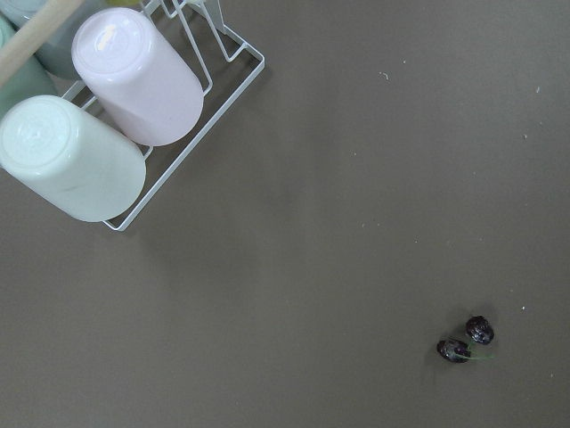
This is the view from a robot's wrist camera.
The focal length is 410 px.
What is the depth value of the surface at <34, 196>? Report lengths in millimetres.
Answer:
It's 408 millimetres away.
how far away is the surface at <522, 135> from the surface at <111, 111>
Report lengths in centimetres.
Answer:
Looks like 39.6 centimetres.
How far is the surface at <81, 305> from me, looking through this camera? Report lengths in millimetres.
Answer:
The surface at <81, 305> sits about 397 millimetres away.
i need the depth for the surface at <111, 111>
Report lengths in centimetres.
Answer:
29.3 centimetres.
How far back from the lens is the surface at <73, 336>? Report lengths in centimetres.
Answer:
It's 39.3 centimetres away.
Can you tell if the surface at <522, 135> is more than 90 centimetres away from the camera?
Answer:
no
